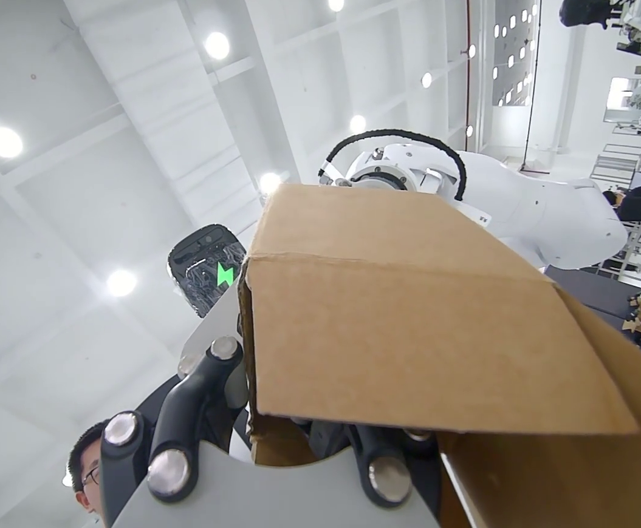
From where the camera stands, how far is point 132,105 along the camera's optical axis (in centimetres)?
286.0

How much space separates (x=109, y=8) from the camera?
241.8cm

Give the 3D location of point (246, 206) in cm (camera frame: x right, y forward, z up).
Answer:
(-115.0, 433.0, 85.6)

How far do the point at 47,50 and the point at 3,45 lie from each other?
36.3 centimetres

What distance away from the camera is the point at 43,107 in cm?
260.9

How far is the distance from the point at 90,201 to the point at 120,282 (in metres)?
1.172

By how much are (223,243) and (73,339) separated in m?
4.790

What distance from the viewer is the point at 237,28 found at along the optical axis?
365.9cm

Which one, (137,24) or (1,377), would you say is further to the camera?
(1,377)

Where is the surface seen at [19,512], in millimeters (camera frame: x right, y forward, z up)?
(-5439, 4071, -4537)

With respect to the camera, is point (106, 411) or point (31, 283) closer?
point (31, 283)

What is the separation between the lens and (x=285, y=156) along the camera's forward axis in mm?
4733

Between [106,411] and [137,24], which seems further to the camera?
[106,411]

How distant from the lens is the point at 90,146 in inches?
118.41

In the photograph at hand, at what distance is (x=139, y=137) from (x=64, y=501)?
6.961 meters

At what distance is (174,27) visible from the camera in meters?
2.845

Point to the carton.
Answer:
(407, 329)

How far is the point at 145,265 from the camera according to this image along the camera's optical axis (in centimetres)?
395.7
